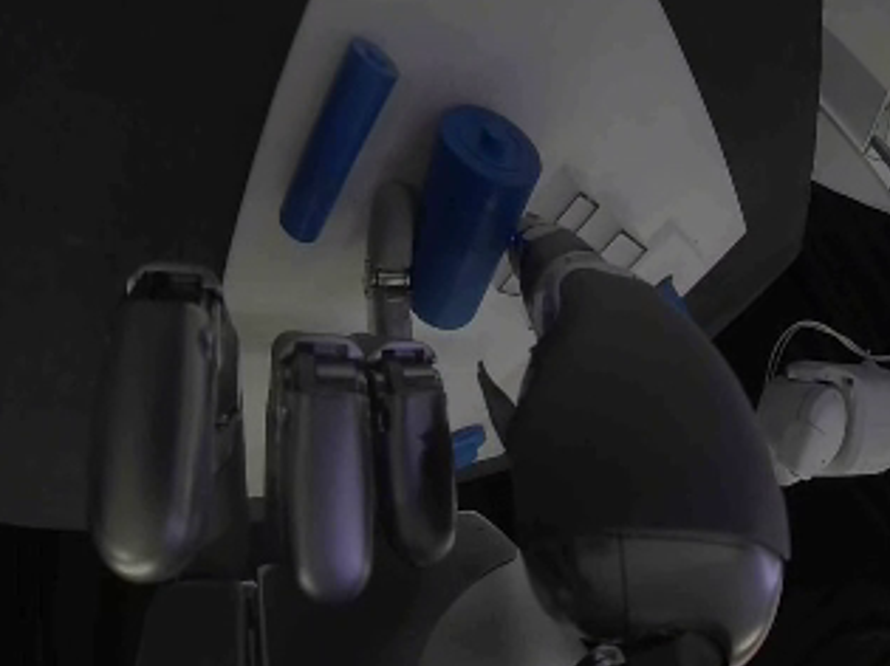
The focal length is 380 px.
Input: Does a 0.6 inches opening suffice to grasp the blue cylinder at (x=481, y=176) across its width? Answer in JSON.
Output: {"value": false}
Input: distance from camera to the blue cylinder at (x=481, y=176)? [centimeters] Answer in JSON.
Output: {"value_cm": 9.8}
